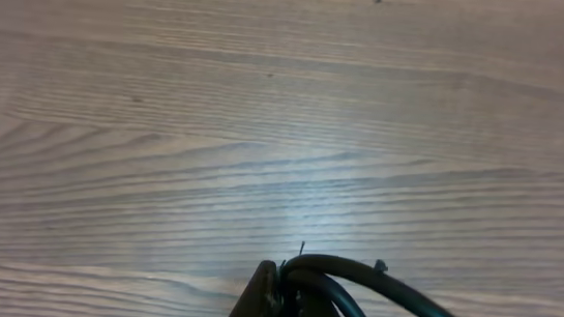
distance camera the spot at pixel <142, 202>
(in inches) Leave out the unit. 11.4
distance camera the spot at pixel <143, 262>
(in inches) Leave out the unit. 10.9
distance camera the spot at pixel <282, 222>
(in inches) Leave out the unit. 11.6
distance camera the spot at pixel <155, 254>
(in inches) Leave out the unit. 11.0
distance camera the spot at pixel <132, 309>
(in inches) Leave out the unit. 10.5
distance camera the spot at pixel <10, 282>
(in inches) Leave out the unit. 10.5
